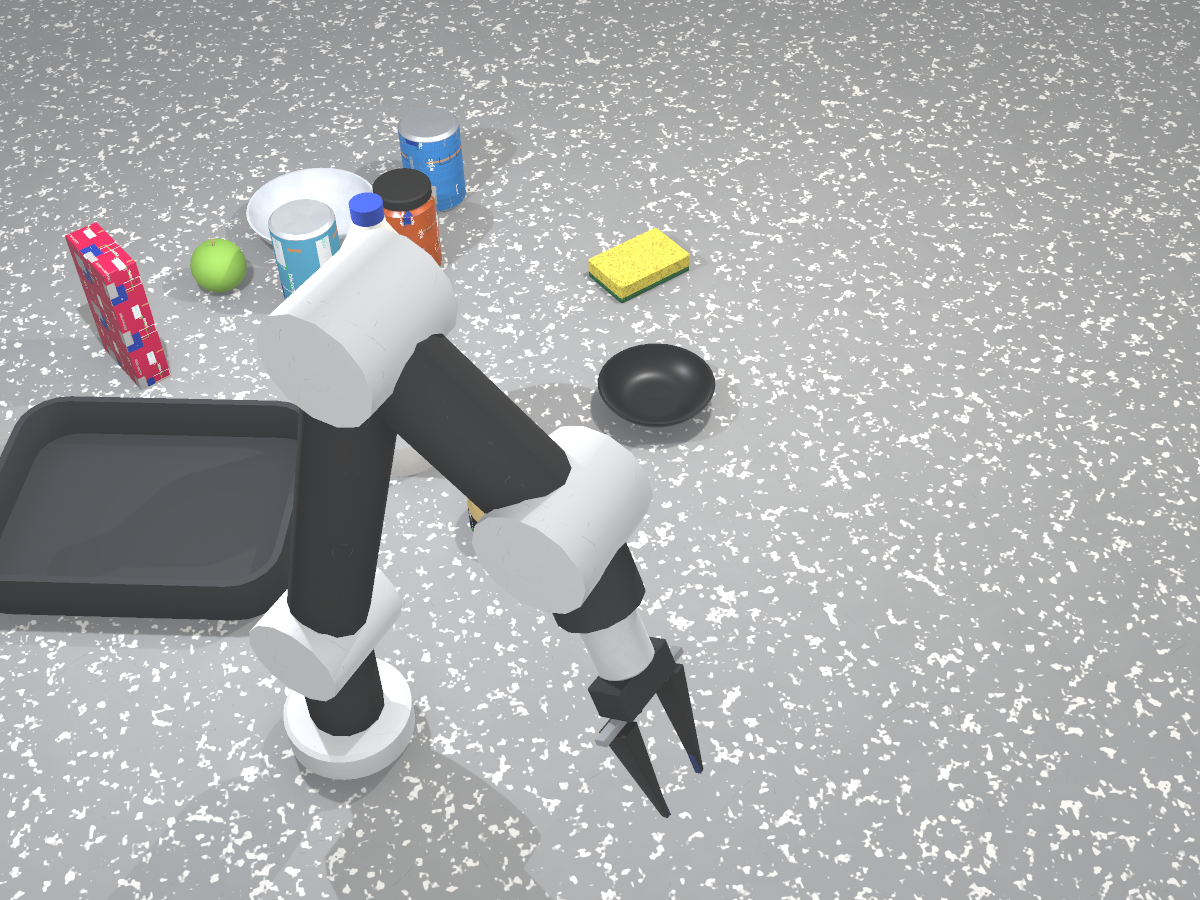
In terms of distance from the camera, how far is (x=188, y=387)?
1.571m

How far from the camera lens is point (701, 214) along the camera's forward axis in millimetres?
1775

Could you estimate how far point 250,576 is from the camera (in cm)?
132.0

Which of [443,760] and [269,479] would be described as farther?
[269,479]

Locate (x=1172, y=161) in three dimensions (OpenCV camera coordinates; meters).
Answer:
(0.733, -0.369, 1.838)

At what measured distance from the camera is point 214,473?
1476 mm

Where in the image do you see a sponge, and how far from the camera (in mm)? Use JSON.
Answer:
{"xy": [638, 265], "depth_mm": 1666}

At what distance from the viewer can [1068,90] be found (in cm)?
195.7

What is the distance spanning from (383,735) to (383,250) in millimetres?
512

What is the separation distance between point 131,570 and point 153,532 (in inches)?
1.95

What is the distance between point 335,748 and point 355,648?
0.129 m

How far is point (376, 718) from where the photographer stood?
1225 mm

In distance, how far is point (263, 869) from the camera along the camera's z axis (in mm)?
1170

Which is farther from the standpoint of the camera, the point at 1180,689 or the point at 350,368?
the point at 1180,689

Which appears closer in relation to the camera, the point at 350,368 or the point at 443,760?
the point at 350,368

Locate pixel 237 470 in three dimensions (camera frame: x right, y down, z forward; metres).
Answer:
(-0.373, 0.021, 1.478)

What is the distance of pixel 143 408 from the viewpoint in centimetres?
148.8

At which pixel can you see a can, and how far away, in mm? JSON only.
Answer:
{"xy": [302, 240], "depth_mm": 1579}

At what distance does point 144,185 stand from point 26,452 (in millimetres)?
496
